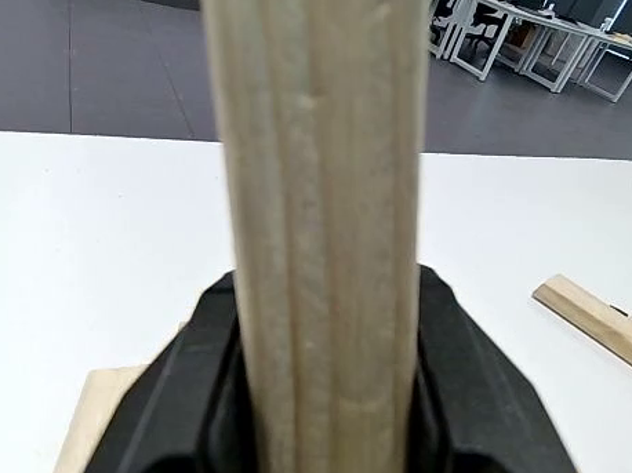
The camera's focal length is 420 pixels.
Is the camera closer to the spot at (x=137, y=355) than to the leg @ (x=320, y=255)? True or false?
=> False.
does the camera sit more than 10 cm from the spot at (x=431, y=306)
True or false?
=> False.
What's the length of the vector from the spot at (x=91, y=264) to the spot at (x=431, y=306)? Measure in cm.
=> Around 30.0 cm.
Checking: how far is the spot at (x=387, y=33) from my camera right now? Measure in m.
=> Around 0.049 m.
